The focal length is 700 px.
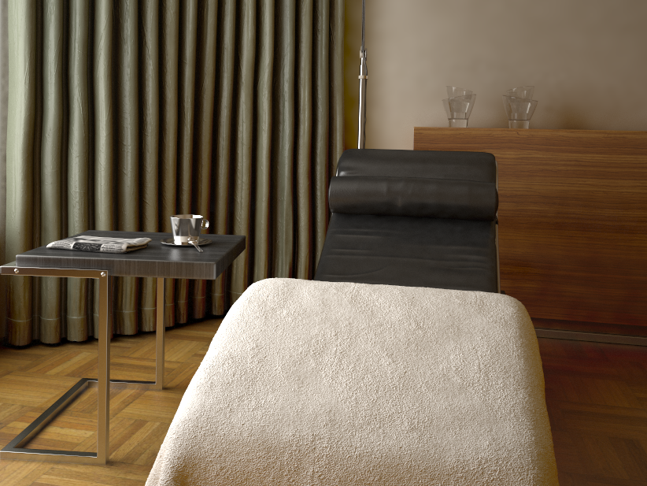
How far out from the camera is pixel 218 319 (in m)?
3.21

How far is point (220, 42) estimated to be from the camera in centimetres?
301

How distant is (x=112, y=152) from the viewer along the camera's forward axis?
8.91 feet

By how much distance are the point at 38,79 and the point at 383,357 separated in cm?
198

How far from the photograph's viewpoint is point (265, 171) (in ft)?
10.4

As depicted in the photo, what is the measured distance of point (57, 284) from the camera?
8.83 feet

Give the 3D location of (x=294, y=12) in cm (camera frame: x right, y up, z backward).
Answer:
(-13, 106, -312)

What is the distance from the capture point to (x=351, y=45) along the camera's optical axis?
3.49m

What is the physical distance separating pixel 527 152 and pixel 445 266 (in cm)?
101

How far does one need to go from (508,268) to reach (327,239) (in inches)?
41.1

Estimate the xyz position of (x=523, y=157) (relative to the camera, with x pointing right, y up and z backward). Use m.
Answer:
(0.85, 0.37, -2.99)

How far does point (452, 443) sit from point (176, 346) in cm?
186

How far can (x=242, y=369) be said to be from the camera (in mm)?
1263

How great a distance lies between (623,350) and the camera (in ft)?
9.68

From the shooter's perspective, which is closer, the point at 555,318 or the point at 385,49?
the point at 555,318

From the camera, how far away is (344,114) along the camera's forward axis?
355 cm

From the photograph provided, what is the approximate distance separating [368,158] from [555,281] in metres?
1.06

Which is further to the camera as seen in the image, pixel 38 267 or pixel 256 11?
pixel 256 11

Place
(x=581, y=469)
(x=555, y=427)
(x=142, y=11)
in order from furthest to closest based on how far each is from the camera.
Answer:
(x=142, y=11)
(x=555, y=427)
(x=581, y=469)

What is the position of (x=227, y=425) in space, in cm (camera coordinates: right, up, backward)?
(-16, -29, -116)

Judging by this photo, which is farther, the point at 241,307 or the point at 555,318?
the point at 555,318

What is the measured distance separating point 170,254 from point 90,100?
3.92 ft

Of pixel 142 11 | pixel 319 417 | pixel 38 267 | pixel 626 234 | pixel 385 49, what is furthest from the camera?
pixel 385 49
